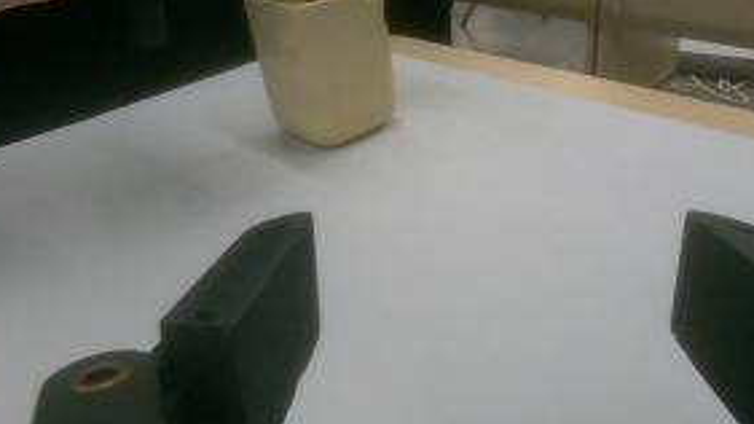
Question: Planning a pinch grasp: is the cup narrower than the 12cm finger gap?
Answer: Yep

